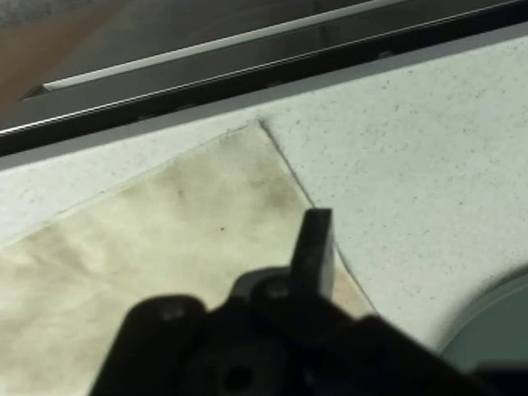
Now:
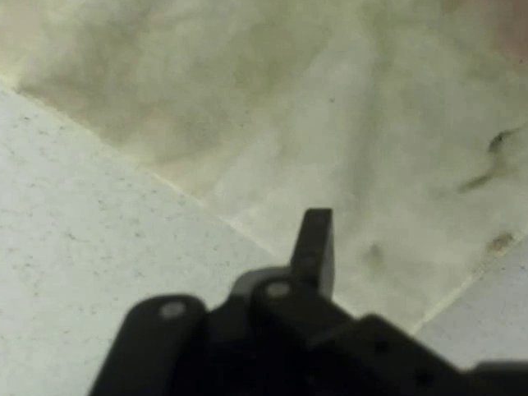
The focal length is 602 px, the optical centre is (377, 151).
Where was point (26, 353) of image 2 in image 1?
out of view
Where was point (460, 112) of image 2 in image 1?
out of view
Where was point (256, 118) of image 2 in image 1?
[80, 381]
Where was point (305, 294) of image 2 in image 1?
on the gripper
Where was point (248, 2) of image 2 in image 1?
[95, 327]
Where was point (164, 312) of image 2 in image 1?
on the gripper
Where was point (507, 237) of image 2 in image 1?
out of view
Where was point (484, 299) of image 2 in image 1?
out of view
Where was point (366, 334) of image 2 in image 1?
on the gripper
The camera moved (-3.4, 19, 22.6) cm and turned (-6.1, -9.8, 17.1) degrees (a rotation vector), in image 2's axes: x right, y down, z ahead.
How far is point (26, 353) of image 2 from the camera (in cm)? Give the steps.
Match in image 1: out of view, so can't triangulate
Depth ≈ 35.3 cm
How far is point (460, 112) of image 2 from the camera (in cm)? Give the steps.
Match in image 1: out of view, so can't triangulate
Depth ≈ 30.2 cm
